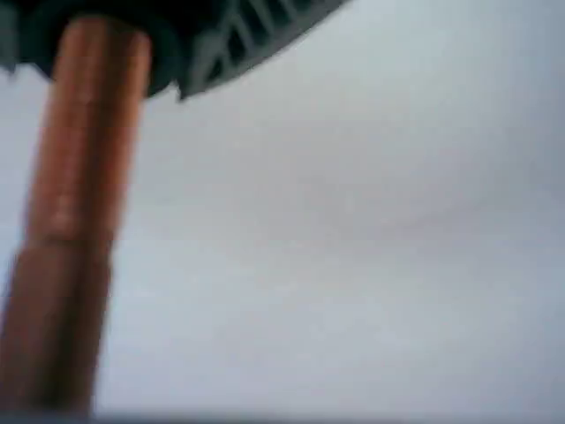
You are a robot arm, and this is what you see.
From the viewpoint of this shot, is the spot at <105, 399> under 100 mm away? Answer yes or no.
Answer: no
